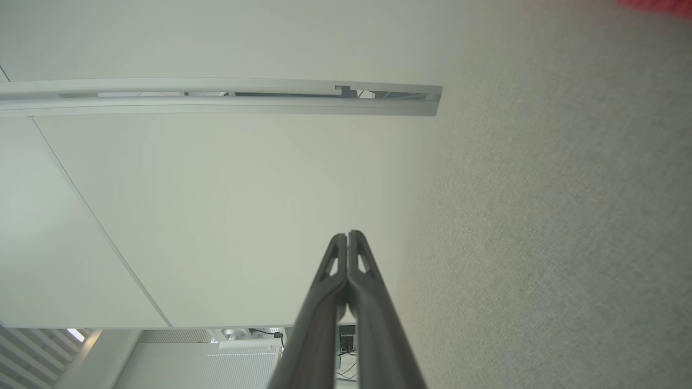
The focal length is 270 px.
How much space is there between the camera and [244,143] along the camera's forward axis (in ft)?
2.293

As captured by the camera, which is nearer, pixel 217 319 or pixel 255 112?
pixel 255 112

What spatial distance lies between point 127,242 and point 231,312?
430 mm

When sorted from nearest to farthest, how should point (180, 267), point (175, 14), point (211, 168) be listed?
point (175, 14), point (211, 168), point (180, 267)

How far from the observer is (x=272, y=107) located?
2.152 ft

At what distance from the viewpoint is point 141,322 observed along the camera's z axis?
1021 millimetres

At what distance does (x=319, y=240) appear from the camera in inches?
34.01

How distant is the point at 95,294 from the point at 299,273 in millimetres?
737

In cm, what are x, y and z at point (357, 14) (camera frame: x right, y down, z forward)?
(2.1, -41.1, 53.6)

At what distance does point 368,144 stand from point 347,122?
0.251 feet

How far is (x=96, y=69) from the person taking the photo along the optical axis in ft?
1.912

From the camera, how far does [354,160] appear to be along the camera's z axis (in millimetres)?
720

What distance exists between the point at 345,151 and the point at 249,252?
1.530 feet

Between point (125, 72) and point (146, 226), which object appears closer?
point (125, 72)

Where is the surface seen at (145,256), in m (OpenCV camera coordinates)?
(-0.665, 0.133, 0.870)

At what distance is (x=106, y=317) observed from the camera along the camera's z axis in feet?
3.280

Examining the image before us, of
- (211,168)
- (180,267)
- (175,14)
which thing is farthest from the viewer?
(180,267)

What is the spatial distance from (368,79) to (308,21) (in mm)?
170

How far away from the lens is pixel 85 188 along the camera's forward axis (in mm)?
728

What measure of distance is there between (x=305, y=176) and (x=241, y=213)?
0.233m

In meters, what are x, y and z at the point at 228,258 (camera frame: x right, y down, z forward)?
(-0.396, 0.143, 0.897)

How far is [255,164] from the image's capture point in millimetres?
729

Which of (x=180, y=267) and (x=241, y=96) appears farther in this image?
(x=180, y=267)
